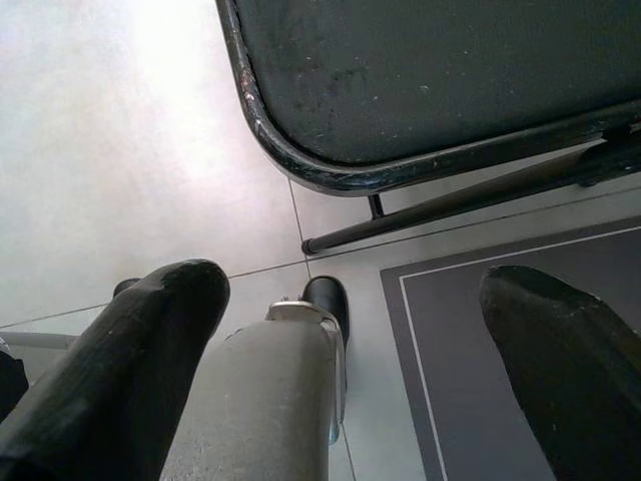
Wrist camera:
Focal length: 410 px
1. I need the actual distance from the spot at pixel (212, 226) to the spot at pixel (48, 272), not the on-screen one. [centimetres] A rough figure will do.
Approximately 28 centimetres.
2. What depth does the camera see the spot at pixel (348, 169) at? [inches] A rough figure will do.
It's roughly 8 inches from the lens.
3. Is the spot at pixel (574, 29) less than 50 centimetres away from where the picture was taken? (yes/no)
Yes
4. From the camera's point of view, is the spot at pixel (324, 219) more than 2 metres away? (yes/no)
No
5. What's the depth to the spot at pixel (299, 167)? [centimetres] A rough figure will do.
22 centimetres from the camera.
